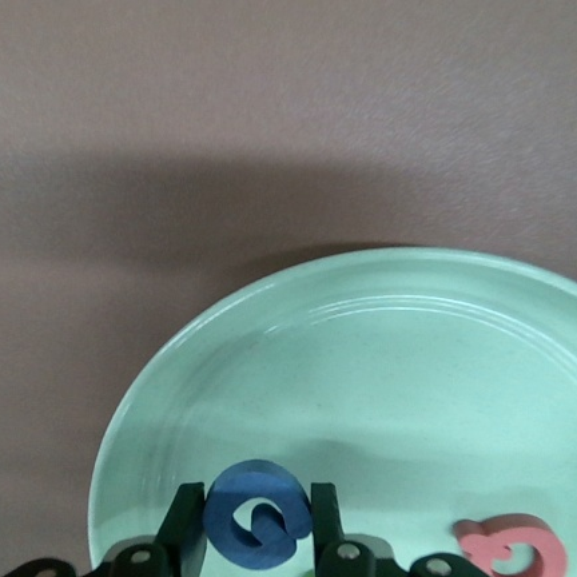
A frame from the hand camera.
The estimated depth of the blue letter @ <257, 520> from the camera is 5.8 inches.
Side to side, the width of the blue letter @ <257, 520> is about 1.2 inches.
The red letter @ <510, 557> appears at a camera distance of 6.9 inches.
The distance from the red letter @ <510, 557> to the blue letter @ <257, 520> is 3.6 inches.
